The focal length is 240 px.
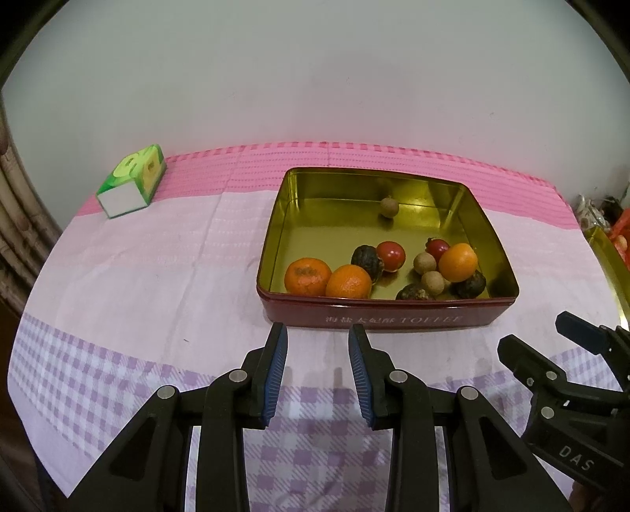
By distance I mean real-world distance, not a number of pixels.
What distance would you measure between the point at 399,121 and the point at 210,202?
1.166 ft

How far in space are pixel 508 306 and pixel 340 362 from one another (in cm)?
16.0

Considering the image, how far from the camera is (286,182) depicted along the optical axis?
10.41 inches

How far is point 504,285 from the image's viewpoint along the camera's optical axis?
187 mm

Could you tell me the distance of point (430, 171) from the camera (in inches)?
14.31

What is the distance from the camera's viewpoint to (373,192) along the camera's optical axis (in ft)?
0.963

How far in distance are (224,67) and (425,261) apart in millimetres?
439

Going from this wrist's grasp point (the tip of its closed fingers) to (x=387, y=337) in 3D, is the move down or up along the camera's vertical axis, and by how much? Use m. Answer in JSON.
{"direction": "down", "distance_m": 0.028}

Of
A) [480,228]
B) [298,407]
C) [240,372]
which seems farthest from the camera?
[480,228]

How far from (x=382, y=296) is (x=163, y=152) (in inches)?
20.69

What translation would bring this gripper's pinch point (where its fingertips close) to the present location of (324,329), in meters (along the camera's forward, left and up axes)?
(0.074, -0.008, -0.020)

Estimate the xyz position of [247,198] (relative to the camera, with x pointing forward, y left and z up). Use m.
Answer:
(0.315, 0.093, 0.093)

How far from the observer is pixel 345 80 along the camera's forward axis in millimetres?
317

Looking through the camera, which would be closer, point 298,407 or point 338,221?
point 298,407

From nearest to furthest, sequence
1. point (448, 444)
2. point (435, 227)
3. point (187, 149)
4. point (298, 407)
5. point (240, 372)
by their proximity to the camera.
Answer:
point (448, 444), point (240, 372), point (298, 407), point (435, 227), point (187, 149)

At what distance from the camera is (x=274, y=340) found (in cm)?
10.0

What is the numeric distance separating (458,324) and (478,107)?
417mm

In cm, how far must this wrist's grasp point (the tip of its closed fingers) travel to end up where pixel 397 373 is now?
6.1

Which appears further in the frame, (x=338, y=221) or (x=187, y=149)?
(x=187, y=149)

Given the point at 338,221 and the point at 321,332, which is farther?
the point at 338,221

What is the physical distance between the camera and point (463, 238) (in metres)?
0.267

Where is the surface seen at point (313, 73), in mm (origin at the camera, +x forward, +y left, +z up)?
(312, 3, 322)

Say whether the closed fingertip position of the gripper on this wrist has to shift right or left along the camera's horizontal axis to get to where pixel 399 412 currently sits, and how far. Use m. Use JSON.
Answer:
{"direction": "right", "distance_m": 0.027}

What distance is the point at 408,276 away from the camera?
23.6 cm

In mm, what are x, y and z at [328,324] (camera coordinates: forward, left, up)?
(195, -11, -48)

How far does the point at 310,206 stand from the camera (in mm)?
301

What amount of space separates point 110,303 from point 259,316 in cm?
20.0
